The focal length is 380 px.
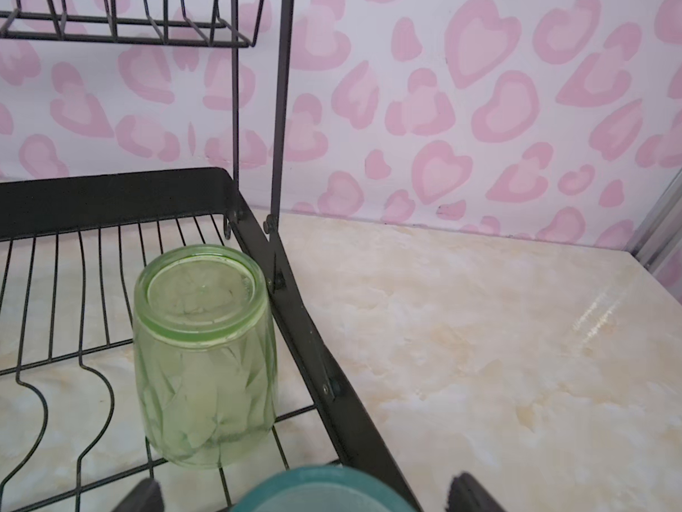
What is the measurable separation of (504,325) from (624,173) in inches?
10.85

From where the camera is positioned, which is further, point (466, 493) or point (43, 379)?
point (43, 379)

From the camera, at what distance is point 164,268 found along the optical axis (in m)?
0.183

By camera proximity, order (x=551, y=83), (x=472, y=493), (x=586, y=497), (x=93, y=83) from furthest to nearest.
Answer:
1. (x=551, y=83)
2. (x=93, y=83)
3. (x=586, y=497)
4. (x=472, y=493)

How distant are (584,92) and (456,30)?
0.159 m

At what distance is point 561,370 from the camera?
0.344 metres

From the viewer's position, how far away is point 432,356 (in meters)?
0.328

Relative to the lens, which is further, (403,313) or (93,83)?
(93,83)

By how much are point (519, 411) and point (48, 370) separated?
0.346 meters

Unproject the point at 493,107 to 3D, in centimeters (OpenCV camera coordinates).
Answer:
(16.7, -15.3, 45.6)

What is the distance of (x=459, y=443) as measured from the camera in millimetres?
269

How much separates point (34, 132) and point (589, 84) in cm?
63.6

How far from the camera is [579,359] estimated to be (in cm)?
36.0

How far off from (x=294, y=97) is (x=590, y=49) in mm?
308

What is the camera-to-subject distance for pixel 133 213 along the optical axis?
354 mm

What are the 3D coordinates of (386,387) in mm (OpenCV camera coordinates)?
(34, 96, 293)

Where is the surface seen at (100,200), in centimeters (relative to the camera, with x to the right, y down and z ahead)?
(-22.5, -4.8, 33.3)

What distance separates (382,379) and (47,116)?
468 millimetres

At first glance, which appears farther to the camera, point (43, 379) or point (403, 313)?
point (403, 313)

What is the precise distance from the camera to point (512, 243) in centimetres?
49.9

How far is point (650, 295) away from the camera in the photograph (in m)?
0.459

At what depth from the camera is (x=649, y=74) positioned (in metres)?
0.448

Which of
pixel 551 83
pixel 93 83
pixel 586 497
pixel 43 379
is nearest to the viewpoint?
pixel 43 379
